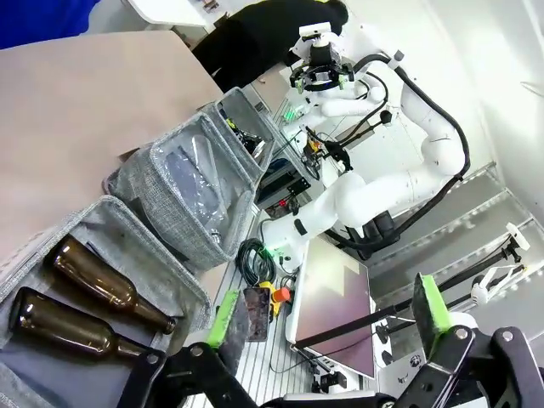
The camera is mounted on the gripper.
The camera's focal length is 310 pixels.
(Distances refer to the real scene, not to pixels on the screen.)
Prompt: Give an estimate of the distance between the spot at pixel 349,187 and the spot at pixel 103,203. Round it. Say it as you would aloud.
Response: Seventy-three centimetres

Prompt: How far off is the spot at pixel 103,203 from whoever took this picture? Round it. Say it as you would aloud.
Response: Thirty-five centimetres

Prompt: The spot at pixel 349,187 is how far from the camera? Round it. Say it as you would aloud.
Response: Ninety-two centimetres

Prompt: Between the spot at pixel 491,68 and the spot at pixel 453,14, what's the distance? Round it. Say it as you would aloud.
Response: Seventy-four centimetres

